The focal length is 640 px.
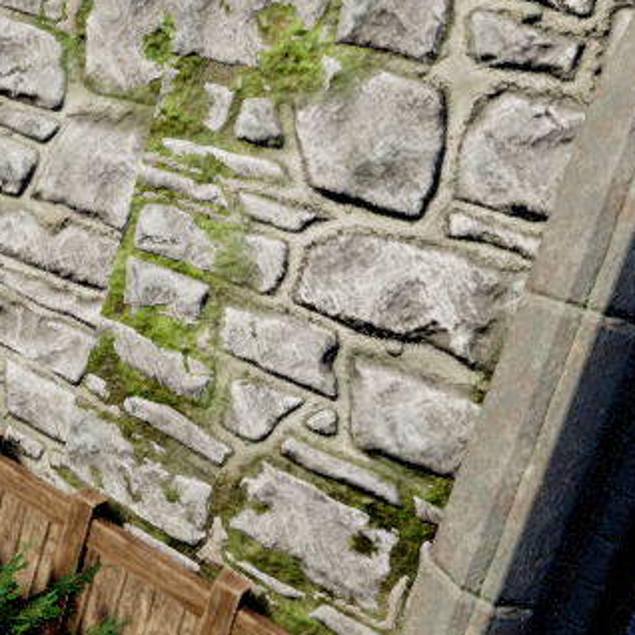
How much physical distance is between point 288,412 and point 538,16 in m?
2.29

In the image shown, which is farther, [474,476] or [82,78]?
[82,78]

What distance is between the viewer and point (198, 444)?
147 inches

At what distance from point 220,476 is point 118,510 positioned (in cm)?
77

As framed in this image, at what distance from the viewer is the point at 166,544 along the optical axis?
12.6 ft

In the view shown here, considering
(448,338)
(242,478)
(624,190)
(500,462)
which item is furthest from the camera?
(242,478)

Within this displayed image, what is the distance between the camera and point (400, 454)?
3384 millimetres

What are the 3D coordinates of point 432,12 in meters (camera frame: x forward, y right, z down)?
(3.18, 0.55, -1.52)

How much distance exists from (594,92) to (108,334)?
9.48ft

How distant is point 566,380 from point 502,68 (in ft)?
4.77

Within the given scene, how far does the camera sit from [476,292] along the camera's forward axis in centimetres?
322

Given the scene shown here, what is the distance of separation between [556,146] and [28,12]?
11.3 ft

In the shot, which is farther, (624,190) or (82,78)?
(82,78)

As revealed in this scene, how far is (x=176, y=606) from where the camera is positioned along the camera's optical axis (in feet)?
12.1

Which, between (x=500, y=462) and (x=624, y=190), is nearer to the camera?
(x=624, y=190)

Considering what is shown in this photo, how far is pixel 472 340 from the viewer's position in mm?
3242

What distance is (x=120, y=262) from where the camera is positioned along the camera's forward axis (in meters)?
3.83

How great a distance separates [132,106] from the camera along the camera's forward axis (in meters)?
3.77

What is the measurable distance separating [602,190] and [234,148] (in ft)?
6.01

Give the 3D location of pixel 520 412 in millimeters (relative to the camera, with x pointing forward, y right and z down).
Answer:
(2986, 843, 394)

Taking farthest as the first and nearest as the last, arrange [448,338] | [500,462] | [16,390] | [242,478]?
[16,390] → [242,478] → [448,338] → [500,462]

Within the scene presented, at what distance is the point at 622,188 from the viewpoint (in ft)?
9.19

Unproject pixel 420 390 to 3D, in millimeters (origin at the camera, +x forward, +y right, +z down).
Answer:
(3332, 480, 347)
